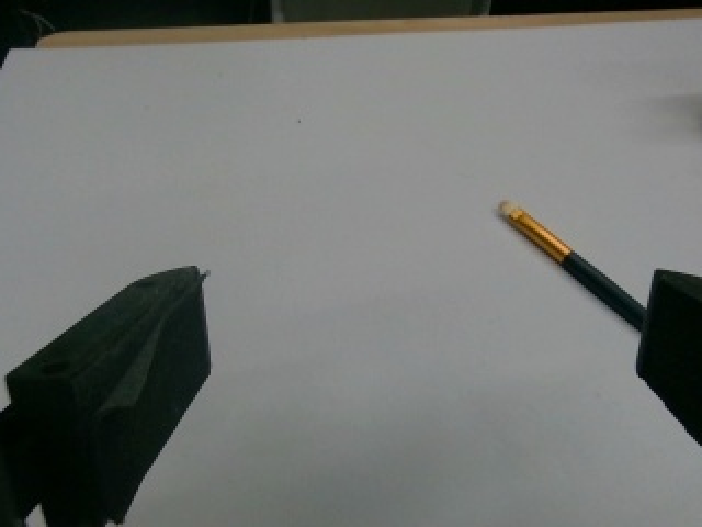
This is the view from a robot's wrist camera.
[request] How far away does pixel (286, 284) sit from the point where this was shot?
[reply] Its depth is about 189 millimeters.
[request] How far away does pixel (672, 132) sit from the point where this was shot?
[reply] Its depth is about 303 millimeters.
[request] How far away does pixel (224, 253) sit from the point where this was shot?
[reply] Its depth is about 199 millimeters.
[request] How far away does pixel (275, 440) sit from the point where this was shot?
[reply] Its depth is about 144 millimeters.
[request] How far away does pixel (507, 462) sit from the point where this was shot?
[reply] Its depth is about 141 millimeters.
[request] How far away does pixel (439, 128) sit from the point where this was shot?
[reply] Its depth is about 287 millimeters.
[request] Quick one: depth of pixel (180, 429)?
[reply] About 145 millimeters from the camera.
